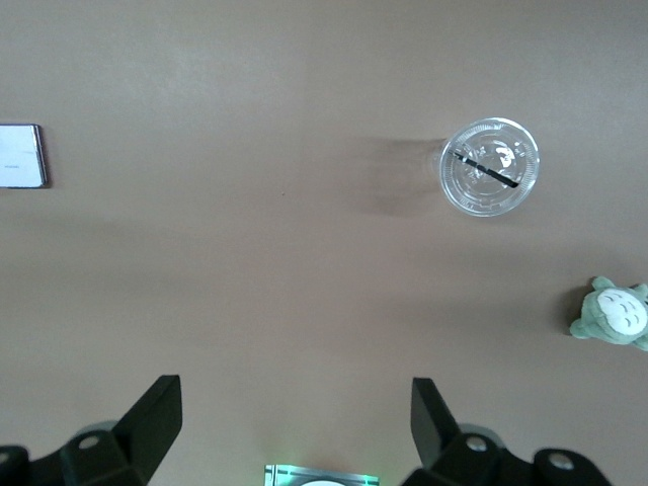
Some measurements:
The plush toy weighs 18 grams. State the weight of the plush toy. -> The plush toy weighs 18 grams.
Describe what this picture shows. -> Two black gripper fingers reach over a plain beige surface holding a clear cup with a dark stick-like item in it, a pale green plush toy, and two partly visible objects at the left and bottom edges.
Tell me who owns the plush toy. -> I can't tell from the photo who owns the plush toy.
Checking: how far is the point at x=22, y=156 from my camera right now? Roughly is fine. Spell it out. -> Five hundred forty-three millimetres
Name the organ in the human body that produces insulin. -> The pancreas
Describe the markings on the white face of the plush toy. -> Thin dark curved lines
